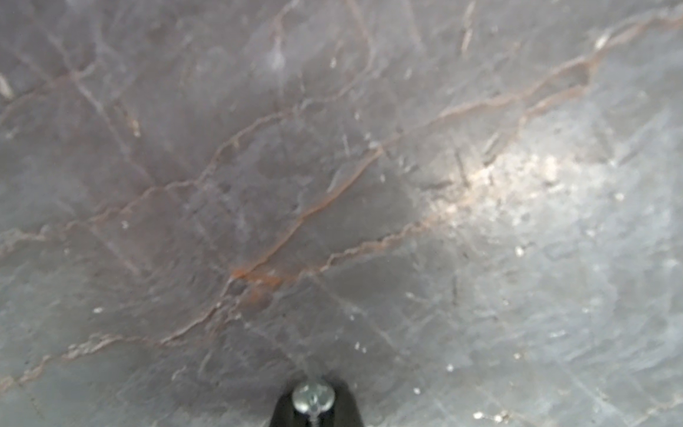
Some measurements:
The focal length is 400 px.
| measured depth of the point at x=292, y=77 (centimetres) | 6.5 |
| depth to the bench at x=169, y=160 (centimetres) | 6.9 |
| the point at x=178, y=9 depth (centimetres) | 5.9 |
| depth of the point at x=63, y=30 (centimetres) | 5.9 |
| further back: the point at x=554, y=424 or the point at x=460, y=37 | point at x=554, y=424 |
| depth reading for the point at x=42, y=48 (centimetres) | 6.0 |
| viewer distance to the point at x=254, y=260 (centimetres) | 7.8 |
